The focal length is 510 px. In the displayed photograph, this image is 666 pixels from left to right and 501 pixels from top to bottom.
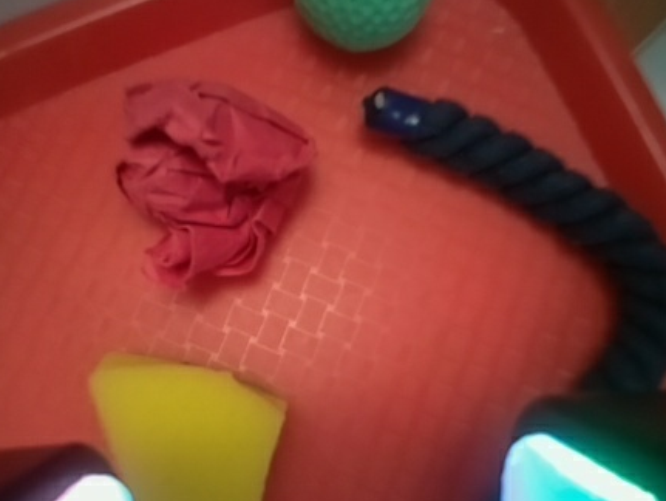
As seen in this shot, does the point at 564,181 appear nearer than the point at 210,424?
No

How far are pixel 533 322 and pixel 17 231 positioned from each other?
5.95 inches

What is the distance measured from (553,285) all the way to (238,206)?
93mm

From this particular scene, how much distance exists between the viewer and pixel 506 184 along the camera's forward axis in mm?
143

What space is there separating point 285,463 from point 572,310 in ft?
0.305

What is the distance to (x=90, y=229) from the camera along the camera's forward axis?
145 millimetres

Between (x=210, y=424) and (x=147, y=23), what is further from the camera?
(x=147, y=23)

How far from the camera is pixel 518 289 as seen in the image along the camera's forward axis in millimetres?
147

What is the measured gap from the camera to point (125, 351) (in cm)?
13.7

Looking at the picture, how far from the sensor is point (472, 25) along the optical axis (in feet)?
0.549

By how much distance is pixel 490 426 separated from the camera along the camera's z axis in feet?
0.451

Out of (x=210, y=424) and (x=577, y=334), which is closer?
(x=210, y=424)

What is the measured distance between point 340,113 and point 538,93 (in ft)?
0.207

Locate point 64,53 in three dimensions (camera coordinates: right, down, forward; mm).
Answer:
(-79, -59, 150)

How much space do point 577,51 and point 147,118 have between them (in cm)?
12.7

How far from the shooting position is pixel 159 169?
112 millimetres

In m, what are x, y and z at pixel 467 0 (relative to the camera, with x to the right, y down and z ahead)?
(0.044, -0.081, 0.170)

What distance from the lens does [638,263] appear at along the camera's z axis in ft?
0.440

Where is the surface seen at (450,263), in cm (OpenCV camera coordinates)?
(3.4, 0.4, 14.8)

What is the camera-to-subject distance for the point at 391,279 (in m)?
0.145
